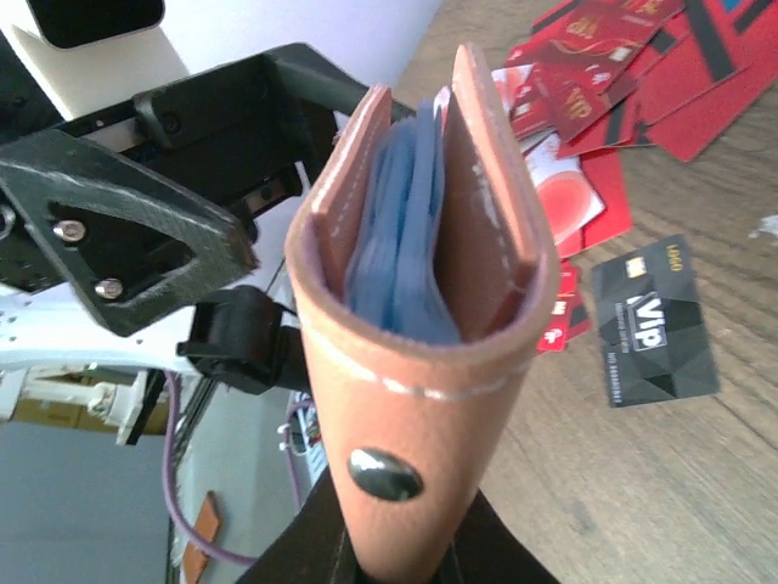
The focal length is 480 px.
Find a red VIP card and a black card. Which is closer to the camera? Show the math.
Red VIP card: at (711, 55), depth ≈ 26.3 cm
Black card: at (658, 355), depth ≈ 23.8 cm
Comparison: 23.8 < 26.3
Answer: black card
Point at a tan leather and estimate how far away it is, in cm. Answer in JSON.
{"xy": [433, 406], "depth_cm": 3.6}
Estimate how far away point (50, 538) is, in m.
2.595
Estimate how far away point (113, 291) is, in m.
0.150
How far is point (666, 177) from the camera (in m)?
0.265
